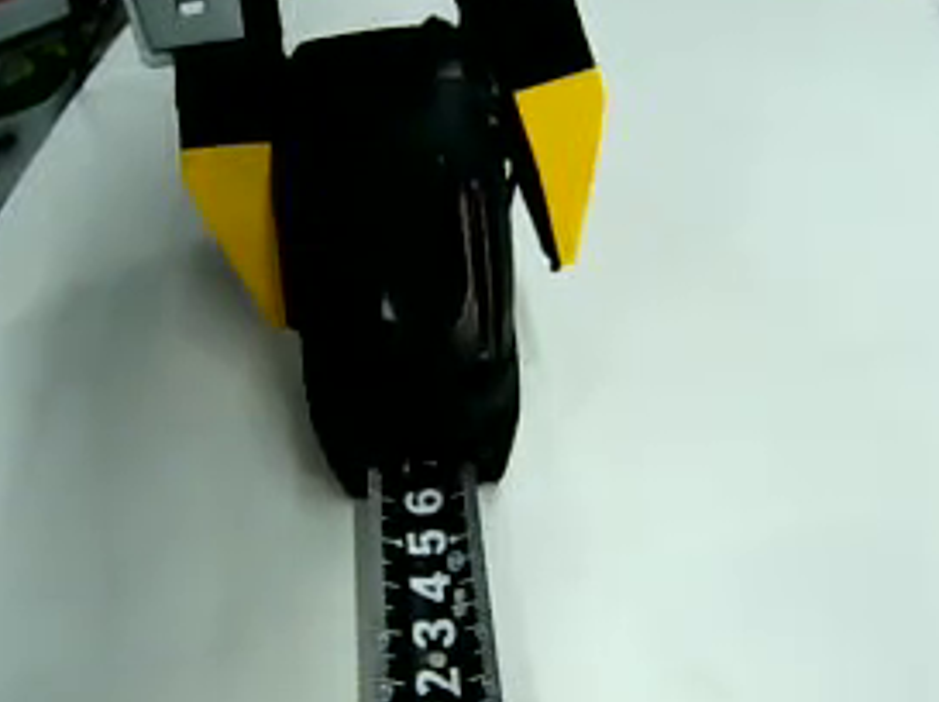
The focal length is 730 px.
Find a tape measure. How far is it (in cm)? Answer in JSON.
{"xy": [424, 600], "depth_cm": 13.8}
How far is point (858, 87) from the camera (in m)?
0.307
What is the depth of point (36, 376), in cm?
21.1
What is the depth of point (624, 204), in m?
0.245
